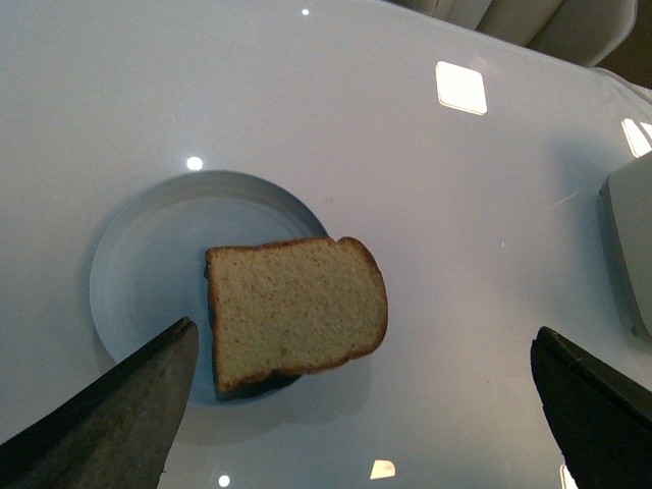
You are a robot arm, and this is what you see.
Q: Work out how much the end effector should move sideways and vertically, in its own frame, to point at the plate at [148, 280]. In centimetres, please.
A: 15.0cm left, 11.3cm down
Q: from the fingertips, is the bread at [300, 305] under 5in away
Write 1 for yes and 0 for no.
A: 0
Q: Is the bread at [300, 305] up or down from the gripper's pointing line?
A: down
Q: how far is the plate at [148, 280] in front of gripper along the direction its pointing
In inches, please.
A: 7.5in
